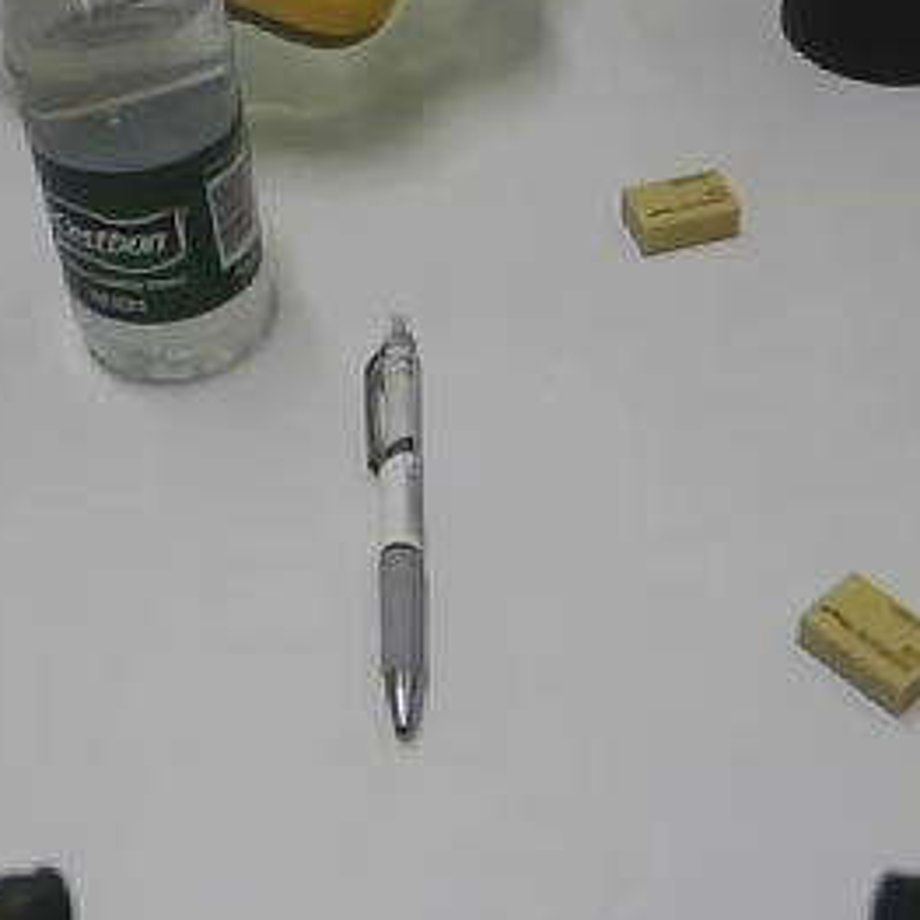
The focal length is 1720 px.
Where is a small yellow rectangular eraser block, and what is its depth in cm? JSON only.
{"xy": [893, 652], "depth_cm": 42.0}
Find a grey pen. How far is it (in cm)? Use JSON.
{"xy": [397, 372], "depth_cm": 49.4}
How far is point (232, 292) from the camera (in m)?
0.489
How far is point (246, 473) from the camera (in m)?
0.483
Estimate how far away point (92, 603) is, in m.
0.454
